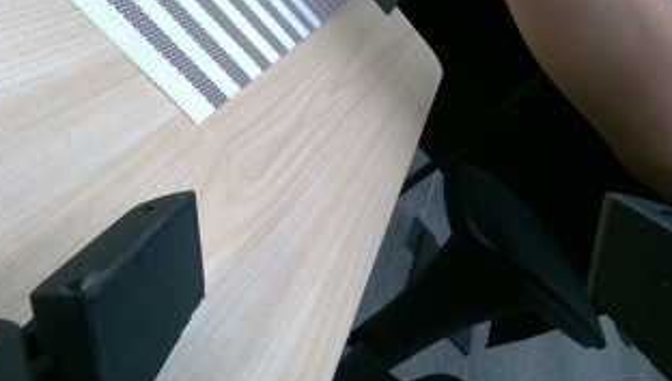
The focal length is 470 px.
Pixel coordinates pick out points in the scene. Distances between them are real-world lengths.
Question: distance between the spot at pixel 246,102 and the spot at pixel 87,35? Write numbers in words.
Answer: sixty-six millimetres

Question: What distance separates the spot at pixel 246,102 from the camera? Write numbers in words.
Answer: two hundred eight millimetres

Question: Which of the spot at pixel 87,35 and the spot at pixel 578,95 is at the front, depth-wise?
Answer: the spot at pixel 87,35

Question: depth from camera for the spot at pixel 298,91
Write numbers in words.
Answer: two hundred forty-two millimetres

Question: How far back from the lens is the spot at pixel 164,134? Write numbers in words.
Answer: one hundred sixty-eight millimetres

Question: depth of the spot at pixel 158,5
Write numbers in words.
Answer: one hundred ninety-eight millimetres

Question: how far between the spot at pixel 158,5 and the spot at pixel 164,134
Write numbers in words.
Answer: sixty-six millimetres

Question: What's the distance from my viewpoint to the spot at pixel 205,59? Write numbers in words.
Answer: two hundred three millimetres

